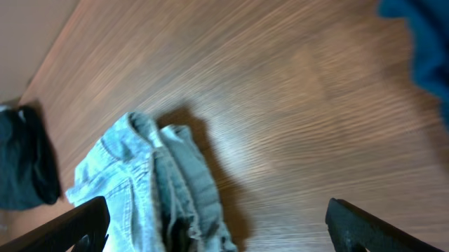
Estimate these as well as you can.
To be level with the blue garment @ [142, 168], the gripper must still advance 15 cm.
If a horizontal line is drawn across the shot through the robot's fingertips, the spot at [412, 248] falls below it.
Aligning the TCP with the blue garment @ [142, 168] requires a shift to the left.
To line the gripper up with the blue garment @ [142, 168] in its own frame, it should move 9 cm to the left and 8 cm down.
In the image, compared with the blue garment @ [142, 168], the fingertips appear lower.
